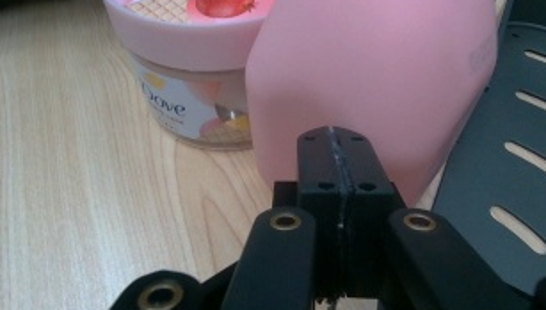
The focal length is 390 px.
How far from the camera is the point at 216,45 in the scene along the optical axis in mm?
139

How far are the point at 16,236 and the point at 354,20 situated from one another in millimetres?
159

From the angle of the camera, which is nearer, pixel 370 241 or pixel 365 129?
pixel 370 241

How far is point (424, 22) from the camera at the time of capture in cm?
8.5

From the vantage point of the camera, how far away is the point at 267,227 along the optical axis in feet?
0.23

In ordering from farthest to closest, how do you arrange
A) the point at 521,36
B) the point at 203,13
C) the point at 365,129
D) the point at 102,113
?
the point at 521,36 → the point at 102,113 → the point at 203,13 → the point at 365,129

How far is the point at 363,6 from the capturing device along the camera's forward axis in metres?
0.09

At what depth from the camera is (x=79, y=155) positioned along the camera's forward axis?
0.619ft

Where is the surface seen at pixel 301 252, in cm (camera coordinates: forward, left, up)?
(6.5, -0.5, -1.6)

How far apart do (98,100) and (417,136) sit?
17.4 centimetres

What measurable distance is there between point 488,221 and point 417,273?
12.2cm

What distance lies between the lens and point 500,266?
0.485ft

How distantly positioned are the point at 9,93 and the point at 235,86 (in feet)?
0.46

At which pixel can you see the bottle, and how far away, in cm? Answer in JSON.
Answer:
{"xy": [377, 45], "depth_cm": 8.8}

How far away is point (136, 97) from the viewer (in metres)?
0.21

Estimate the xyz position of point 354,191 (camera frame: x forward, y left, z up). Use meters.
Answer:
(0.078, -0.017, -0.007)

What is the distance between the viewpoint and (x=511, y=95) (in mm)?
204

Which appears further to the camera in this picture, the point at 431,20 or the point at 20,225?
the point at 20,225
